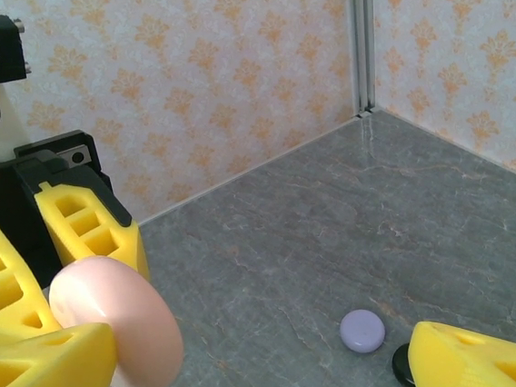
In the end effector frame, the vertical misalignment between the approach axis and the pink case at (120,321) is 0.2 cm up.
The lateral offset of the pink case at (120,321) from the gripper fingertips is 3.9 cm to the left.
The gap from the gripper tips to the lavender case at (362,331) is around 34.0 cm.
